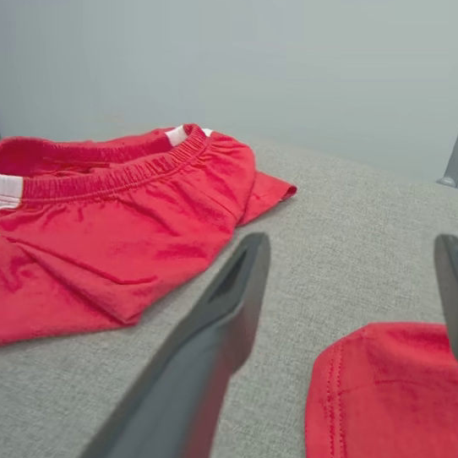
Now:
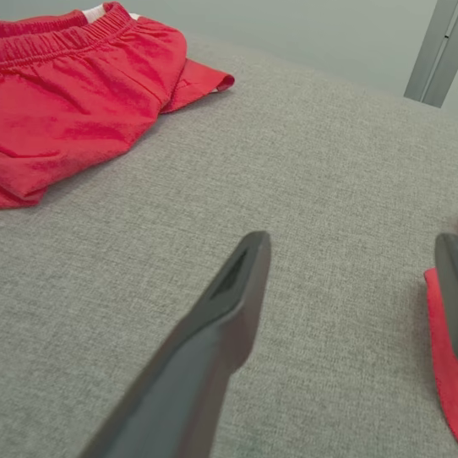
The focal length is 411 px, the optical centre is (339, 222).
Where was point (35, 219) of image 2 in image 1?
[134, 339]
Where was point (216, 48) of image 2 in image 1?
[278, 152]
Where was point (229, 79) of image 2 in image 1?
[292, 189]
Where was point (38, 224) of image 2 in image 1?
[136, 344]
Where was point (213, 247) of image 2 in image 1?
[288, 364]
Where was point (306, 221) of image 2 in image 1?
hidden
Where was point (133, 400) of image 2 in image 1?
on the gripper
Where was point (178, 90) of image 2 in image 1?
[250, 204]
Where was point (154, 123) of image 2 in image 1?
[229, 237]
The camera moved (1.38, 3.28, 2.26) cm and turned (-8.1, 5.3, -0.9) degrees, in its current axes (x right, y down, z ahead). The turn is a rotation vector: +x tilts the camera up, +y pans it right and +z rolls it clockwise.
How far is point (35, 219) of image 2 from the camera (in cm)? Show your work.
Same point in image 1: (134, 339)
Lens distortion: too large to triangulate
Estimated depth ≈ 19.6 cm
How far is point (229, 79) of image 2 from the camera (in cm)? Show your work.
Same point in image 1: (292, 189)
Lens distortion: small
With the camera's turn undone = (292, 189) rotated by (8.1, -5.3, 0.9) degrees = (252, 127)
Disparity in y = 127 - 79 = 48 px
Pixels from centre = 127 - 222 = -95 px
Depth = (focal length * move down - pixels from centre * move ahead) / disparity = (411 * 3.28 - (-95) * 2.26) / 48 = (1348.08 - (-214.7)) / 48 = 1562.78 / 48 = 32.6 cm
